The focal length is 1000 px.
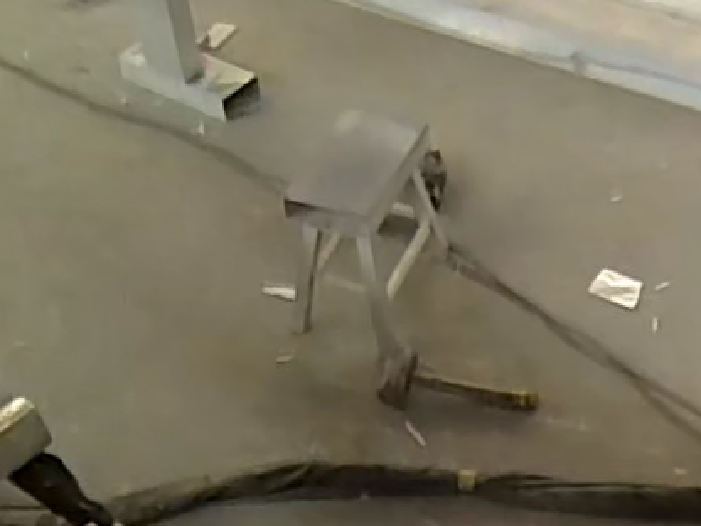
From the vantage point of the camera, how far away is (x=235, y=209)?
201.1 centimetres

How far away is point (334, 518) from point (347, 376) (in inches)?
10.42

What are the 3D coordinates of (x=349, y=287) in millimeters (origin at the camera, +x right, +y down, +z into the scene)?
(-1, 41, 1671)

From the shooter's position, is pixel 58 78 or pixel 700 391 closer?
pixel 700 391

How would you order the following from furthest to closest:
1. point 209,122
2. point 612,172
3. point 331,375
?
point 209,122 → point 612,172 → point 331,375

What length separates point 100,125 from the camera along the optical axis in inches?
90.32

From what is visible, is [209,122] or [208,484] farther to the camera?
[209,122]

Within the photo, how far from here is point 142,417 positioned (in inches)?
71.30

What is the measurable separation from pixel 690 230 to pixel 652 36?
1.495 feet

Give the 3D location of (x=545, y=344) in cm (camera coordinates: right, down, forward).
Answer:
(33.8, 14.2, 172.4)

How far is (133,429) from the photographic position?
71.09 inches

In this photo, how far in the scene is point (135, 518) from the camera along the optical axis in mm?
1484

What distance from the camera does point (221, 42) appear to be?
8.638 ft

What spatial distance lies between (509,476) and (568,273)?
463mm

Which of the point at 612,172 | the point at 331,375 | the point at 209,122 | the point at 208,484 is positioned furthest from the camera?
the point at 209,122

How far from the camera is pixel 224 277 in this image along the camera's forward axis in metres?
1.80

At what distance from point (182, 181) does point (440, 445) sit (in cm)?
91.3

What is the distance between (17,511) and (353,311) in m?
0.61

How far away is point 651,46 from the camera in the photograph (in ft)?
4.86

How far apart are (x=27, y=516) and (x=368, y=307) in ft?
2.05

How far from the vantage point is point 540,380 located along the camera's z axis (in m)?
1.66

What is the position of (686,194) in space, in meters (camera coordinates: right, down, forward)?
(0.623, -0.127, 1.831)

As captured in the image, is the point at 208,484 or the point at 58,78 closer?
the point at 208,484
